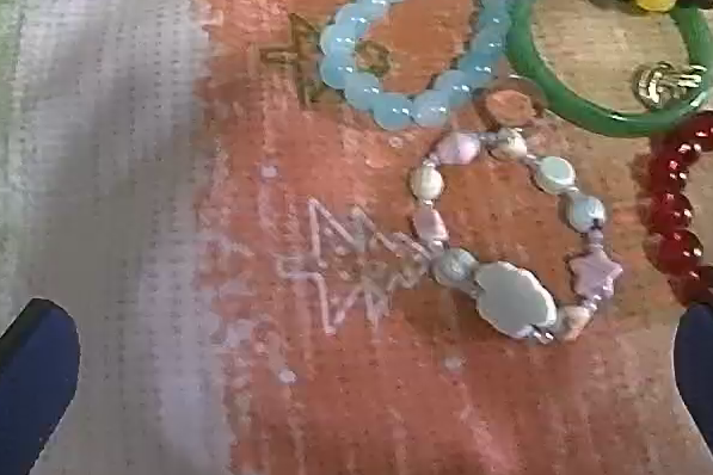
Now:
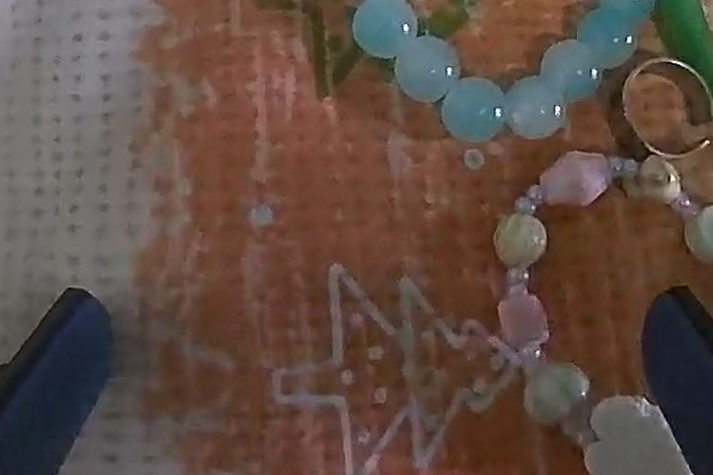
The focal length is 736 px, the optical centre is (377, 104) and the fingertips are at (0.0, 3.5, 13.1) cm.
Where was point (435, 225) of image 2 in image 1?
[373, 178]
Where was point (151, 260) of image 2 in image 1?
[202, 195]
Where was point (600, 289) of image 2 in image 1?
[481, 213]
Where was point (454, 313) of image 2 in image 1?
[388, 228]
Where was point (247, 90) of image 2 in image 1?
[260, 105]
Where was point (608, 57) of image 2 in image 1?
[476, 80]
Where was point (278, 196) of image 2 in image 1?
[279, 161]
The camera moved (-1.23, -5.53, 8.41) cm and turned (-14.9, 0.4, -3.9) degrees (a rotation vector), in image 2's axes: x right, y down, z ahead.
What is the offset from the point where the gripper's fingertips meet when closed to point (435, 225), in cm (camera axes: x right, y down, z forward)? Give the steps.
In image 1: (373, 178)
Lens distortion: small
Corrected for the turn = (373, 178) rotated by (14.9, -0.4, 3.9) degrees = (369, -15)
Parallax in y = -15 − 225 = -240 px
Pixels from centre = -15 − 104 = -119 px
Depth = (focal length × move down − pixels from centre × move ahead) ÷ parallax = (736 × (-5.53) − (-119) × 8.41) ÷ (-240) = (-4070.08 − (-1000.79)) ÷ (-240) = -3069.29 ÷ (-240) = 12.8 cm
Right of the camera = (x − centre x) × depth ÷ focal length = (435 − 377) × 12.8 ÷ 736 = 1.0 cm
Down from the camera = (y − centre y) × depth ÷ focal length = (225 − 104) × 12.8 ÷ 736 = 2.1 cm
Offset = (right, down, depth) − fingertips = (1.0, 2.1, 12.8) − (0.0, 3.5, 13.1) = (1.0, -1.4, -0.3) cm
Between the fingers? maybe
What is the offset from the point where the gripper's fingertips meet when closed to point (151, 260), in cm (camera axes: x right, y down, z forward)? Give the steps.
In image 1: (202, 195)
Lens distortion: small
Corrected for the turn = (202, 195) rotated by (14.9, -0.4, 3.9) degrees = (197, -10)
Parallax in y = -10 − 260 = -270 px
Pixels from centre = -10 − 104 = -114 px
Depth = (focal length × move down − pixels from centre × move ahead) ÷ parallax = (736 × (-5.53) − (-114) × 8.41) ÷ (-270) = (-4070.08 − (-958.74)) ÷ (-270) = -3111.34 ÷ (-270) = 11.5 cm
Right of the camera ≈ -3.7 cm
Down from the camera ≈ 2.6 cm
Offset = (right, down, depth) − fingertips = (-3.7, 2.6, 11.5) − (0.0, 3.5, 13.1) = (-3.7, -0.9, -1.6) cm
Between the fingers? maybe
